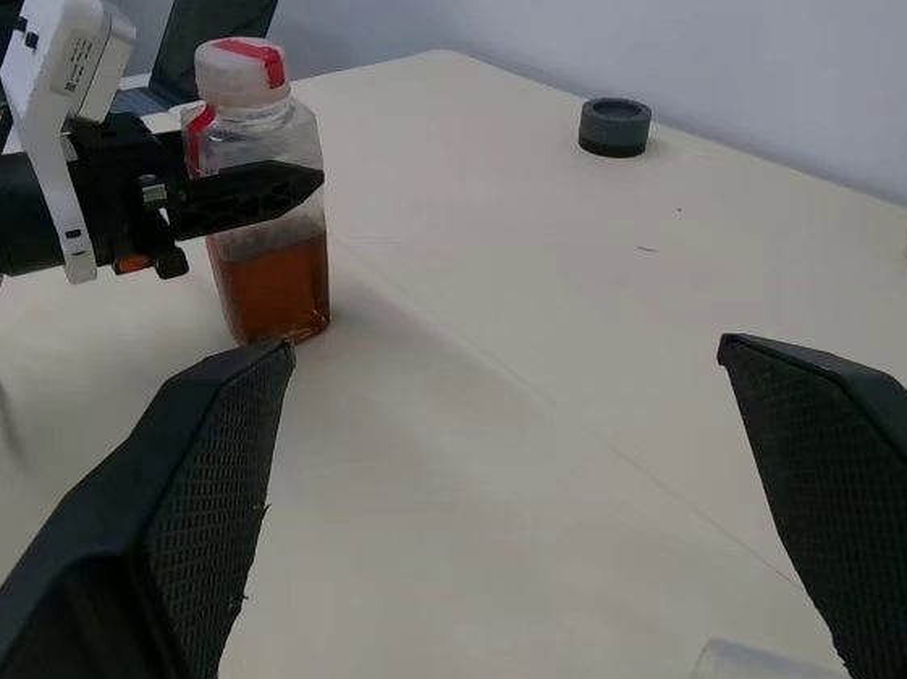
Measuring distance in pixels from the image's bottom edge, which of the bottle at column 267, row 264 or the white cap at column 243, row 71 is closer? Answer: the bottle
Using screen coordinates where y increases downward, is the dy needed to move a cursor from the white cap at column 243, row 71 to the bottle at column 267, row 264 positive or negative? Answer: positive
